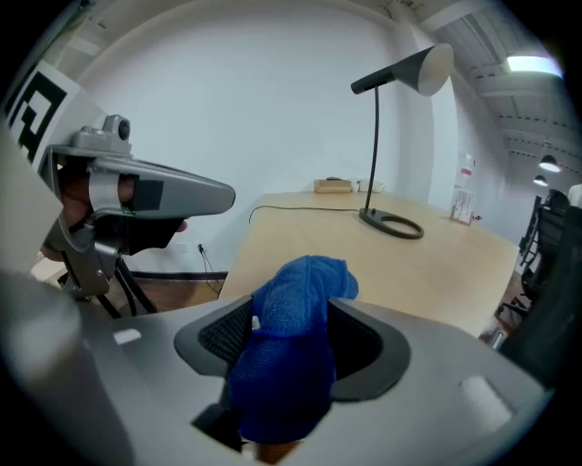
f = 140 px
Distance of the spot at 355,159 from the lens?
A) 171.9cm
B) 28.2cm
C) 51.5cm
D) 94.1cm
D
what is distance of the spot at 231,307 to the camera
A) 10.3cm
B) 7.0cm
B
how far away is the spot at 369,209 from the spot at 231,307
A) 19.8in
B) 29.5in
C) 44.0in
A
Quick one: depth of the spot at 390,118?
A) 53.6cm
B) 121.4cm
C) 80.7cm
C
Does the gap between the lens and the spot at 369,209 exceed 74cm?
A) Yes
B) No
B
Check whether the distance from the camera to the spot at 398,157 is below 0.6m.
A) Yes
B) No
B
